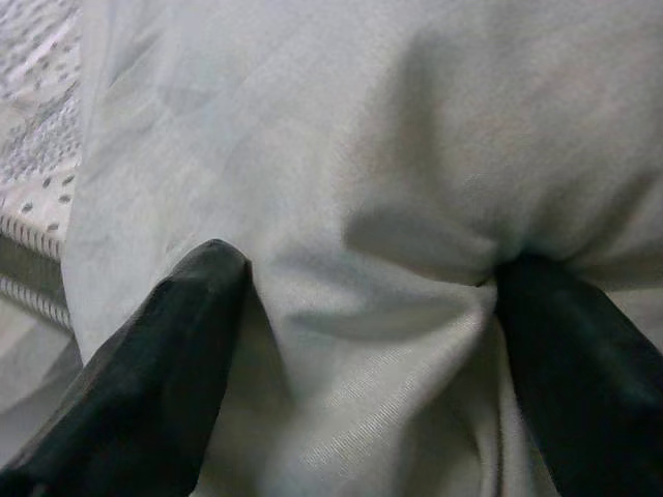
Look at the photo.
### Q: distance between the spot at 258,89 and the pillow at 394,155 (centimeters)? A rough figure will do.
Between the spot at 258,89 and the pillow at 394,155, the distance is 4 cm.

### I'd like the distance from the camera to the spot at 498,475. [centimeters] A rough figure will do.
The depth of the spot at 498,475 is 8 cm.

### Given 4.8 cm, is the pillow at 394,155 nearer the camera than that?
no

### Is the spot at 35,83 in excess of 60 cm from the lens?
no

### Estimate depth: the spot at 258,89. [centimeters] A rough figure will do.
The camera is separated from the spot at 258,89 by 9 cm.

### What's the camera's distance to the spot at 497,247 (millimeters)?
From the lens, the spot at 497,247 is about 78 mm away.

